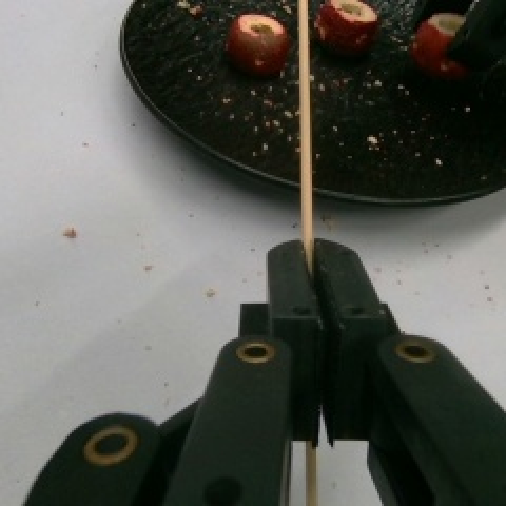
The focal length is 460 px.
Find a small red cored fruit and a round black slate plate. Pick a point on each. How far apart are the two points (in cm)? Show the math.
Small red cored fruit: at (256, 47), depth ≈ 20.9 cm
Round black slate plate: at (424, 142), depth ≈ 20.1 cm
Gap in the image plane ≈ 8.7 cm
Depth gap = 20.9 − 20.1 = 0.8 cm
Straight-line distance = √(gap in the image plane² + depth gap²) = √(8.7² + 0.8²) = 8.7 cm
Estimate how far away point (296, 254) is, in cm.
10.2
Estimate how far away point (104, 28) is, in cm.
24.7
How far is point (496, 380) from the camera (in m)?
0.15
